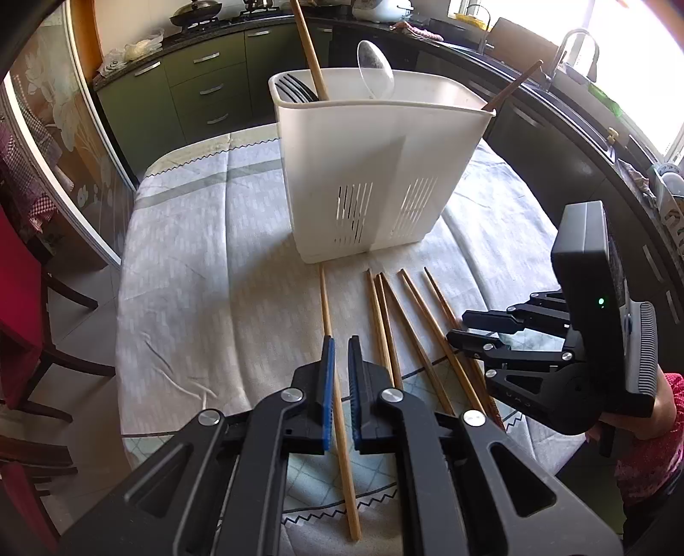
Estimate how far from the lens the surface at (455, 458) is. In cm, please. Roughly 6.2 cm
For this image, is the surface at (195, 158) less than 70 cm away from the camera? Yes
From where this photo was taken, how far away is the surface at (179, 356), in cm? Roughly 19.8 cm
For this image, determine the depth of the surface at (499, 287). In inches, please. Roughly 9.9 in
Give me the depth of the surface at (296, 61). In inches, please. Roughly 49.1 in
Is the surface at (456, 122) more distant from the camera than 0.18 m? No
